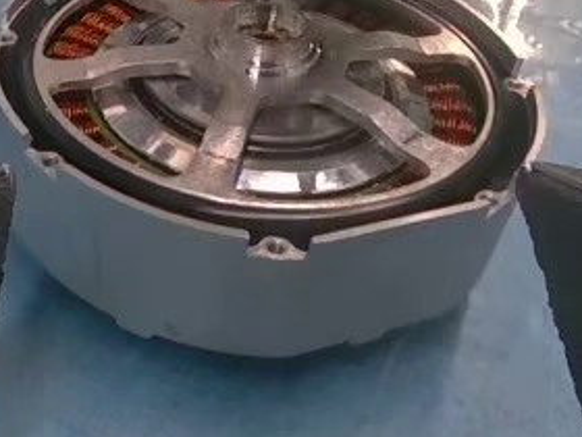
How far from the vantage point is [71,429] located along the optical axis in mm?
123

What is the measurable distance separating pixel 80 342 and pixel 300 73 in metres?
0.06

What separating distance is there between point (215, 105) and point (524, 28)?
13.4 centimetres

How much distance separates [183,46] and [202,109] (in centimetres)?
1.5

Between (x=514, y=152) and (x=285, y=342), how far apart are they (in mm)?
46

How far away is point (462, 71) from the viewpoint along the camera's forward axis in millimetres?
151

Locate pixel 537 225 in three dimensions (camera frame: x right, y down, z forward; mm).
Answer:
(30, 1, 107)

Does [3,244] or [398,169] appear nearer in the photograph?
[3,244]

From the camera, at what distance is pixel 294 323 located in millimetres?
123

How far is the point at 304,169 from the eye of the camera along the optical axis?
0.13 m

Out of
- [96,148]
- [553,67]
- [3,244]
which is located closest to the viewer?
[3,244]

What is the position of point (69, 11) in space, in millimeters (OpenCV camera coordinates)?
(-41, -38, 147)

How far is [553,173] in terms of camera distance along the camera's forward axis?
0.338ft

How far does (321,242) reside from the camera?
11.3cm

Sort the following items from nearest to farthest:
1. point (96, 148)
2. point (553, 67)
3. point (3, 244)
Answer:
point (3, 244) < point (96, 148) < point (553, 67)

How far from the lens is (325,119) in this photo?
0.444ft

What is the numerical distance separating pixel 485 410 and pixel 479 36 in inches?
2.64

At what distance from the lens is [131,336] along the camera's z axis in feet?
0.45

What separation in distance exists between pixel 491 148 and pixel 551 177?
3.0cm

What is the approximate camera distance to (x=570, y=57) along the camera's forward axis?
229mm

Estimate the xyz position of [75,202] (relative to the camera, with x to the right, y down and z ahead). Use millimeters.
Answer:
(-31, -2, 116)
